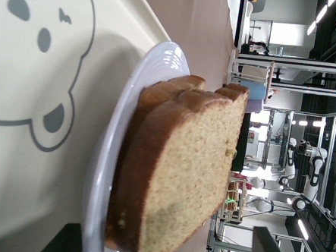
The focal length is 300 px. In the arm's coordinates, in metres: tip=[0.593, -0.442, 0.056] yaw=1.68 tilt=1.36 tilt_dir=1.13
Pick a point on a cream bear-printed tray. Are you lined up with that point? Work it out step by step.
Cream bear-printed tray: at (1, 96)
Where the gripper would land if lowered straight down: (152, 238)
Error right in the image ≈ -0.010 m
Error up in the image ≈ 0.092 m
Image right, in the arm's axes = (cos(yaw), sin(yaw)) = (cos(1.68), sin(1.68)) = (-0.109, 0.994)
Image up, in the arm's axes = (-sin(yaw), cos(yaw)) = (-0.994, -0.109)
Move = error right · image right + error up · image up = -0.010 · (-0.109, 0.994) + 0.092 · (-0.994, -0.109) = (-0.090, -0.020) m
Goal = tip + move = (0.593, -0.442) + (-0.090, -0.020) = (0.503, -0.462) m
Length of the move = √((-0.090)² + (-0.020)²) = 0.092 m
Lined up (within 0.02 m)? 0.092 ≥ 0.02, so no
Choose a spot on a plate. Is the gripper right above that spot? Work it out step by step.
Plate: at (111, 172)
Where the gripper would land if lowered straight down: (152, 238)
Error right in the image ≈ 0.000 m
Error up in the image ≈ 0.047 m
Image right, in the arm's axes = (cos(yaw), sin(yaw)) = (cos(1.68), sin(1.68)) = (-0.109, 0.994)
Image up, in the arm's axes = (-sin(yaw), cos(yaw)) = (-0.994, -0.109)
Move = error right · image right + error up · image up = 0.000 · (-0.109, 0.994) + 0.047 · (-0.994, -0.109) = (-0.047, -0.005) m
Goal = tip + move = (0.593, -0.442) + (-0.047, -0.005) = (0.546, -0.447) m
Length of the move = √((-0.047)² + (-0.005)²) = 0.047 m
Lined up (within 0.02 m)? 0.047 ≥ 0.02, so no
